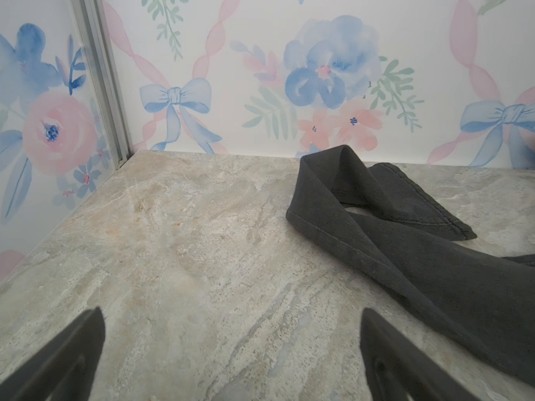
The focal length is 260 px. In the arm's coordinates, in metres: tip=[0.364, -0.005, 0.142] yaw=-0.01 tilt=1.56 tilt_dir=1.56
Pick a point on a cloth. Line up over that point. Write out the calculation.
Cloth: pixel (526, 308)
Where the gripper would land: below the picture
Error right in the picture ≈ 0.228 m
Error up in the picture ≈ 0.074 m
Picture right, in the arm's axes = (cos(yaw), sin(yaw)) = (cos(-0.01), sin(-0.01)) = (1.000, -0.010)
Picture up, in the arm's axes = (-sin(yaw), cos(yaw)) = (0.010, 1.000)
Move = error right · picture right + error up · picture up = 0.228 · (1.000, -0.010) + 0.074 · (0.010, 1.000) = (0.229, 0.072) m
Target = tip + move = (0.364, -0.005) + (0.229, 0.072) = (0.593, 0.067) m
Distance to move = √(0.229² + 0.072²) = 0.240 m
Lined up before moving (within 0.02 m)? 0.240 ≥ 0.02, so no
